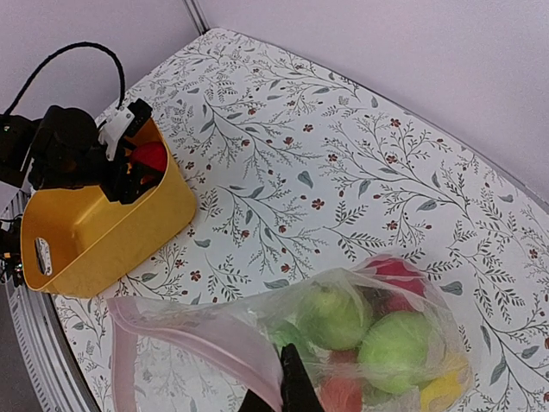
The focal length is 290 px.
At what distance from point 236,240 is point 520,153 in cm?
44.5

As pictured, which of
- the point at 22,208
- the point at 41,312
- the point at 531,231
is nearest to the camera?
the point at 531,231

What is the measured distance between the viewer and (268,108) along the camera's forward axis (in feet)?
1.70

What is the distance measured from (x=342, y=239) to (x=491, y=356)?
0.26 meters

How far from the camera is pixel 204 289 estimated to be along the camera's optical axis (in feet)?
1.27

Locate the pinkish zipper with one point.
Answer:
(198, 330)

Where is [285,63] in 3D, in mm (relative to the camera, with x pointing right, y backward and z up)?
(23, -570, 300)

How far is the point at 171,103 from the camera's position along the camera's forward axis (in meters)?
0.60

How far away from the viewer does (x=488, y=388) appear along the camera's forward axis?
24.3 cm

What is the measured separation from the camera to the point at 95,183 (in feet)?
1.20

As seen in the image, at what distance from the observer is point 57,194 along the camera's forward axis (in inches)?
17.42

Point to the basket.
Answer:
(94, 232)

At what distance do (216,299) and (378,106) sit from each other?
0.40m

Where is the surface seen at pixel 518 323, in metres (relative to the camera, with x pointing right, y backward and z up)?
(0.312, -0.266, -0.151)

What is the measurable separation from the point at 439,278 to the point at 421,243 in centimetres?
5.3

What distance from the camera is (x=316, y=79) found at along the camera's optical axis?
528mm

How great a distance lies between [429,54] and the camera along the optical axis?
34.6 centimetres

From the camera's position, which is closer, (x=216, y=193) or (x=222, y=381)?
(x=222, y=381)

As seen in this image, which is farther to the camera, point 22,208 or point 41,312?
point 22,208
